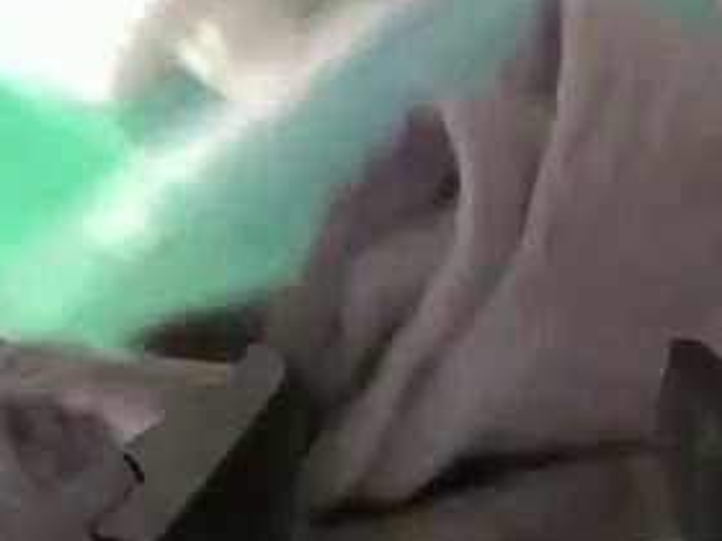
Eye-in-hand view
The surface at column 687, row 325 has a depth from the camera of 0.124 m.
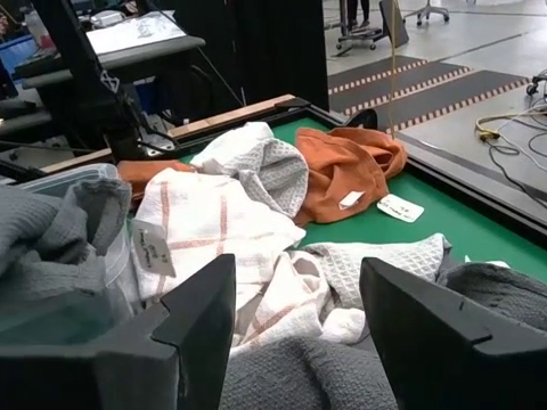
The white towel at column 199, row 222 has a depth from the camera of 0.331 m.
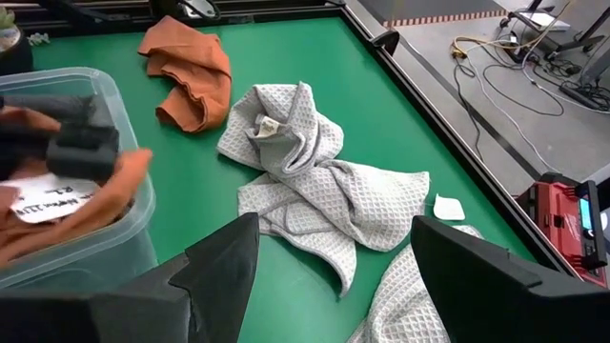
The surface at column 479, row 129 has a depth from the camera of 1.940 m.
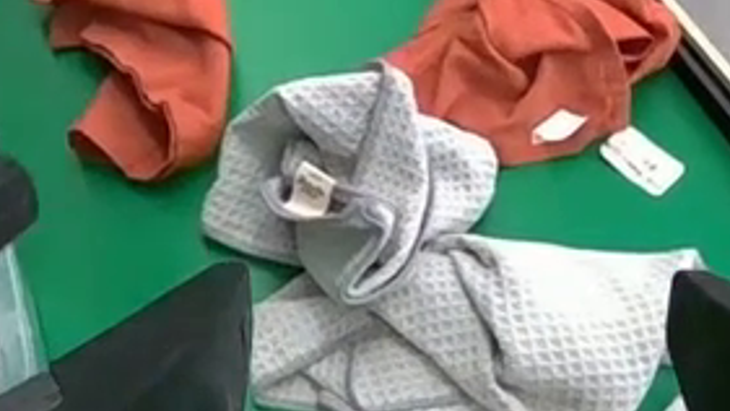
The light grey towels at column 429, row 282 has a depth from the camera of 0.463 m.
